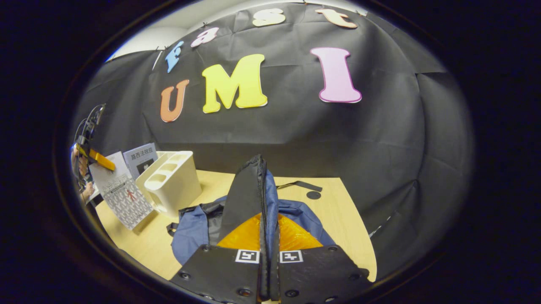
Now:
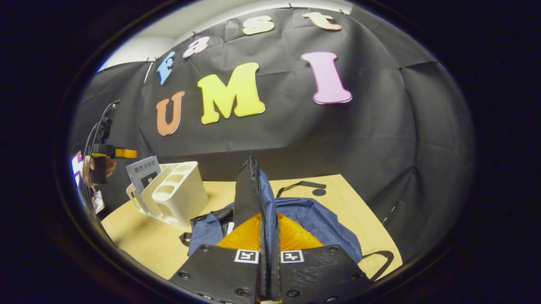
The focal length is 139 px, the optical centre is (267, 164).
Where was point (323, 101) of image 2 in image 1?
[330, 100]
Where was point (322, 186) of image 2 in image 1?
[318, 188]
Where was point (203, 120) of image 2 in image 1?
[205, 110]
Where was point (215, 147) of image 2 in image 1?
[214, 138]
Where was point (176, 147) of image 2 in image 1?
[176, 134]
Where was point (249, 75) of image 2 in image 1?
[254, 67]
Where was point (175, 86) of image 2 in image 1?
[181, 74]
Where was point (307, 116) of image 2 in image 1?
[310, 114]
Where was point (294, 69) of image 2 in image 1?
[302, 63]
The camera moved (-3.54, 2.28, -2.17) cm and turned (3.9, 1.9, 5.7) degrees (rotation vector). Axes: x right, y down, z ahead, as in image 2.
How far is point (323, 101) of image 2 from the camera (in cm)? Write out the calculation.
In image 1: (330, 100)
Lens distortion: too large to triangulate
Depth by eye ≈ 47.2 cm
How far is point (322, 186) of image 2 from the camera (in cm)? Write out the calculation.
In image 1: (318, 188)
Lens distortion: small
With the camera's turn undone = (318, 188) rotated by (-3.9, -1.9, -5.7) degrees = (316, 193)
Shift in y = 193 - 186 = 7 px, too small to triangulate
Depth by eye ≈ 55.9 cm
